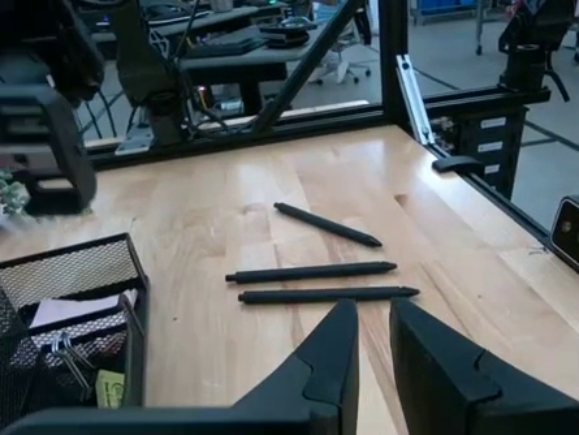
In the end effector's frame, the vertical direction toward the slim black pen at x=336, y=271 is down.
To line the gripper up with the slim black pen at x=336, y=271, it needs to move 0.2 inches to the left.
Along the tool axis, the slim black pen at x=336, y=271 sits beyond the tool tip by 8.7 inches.
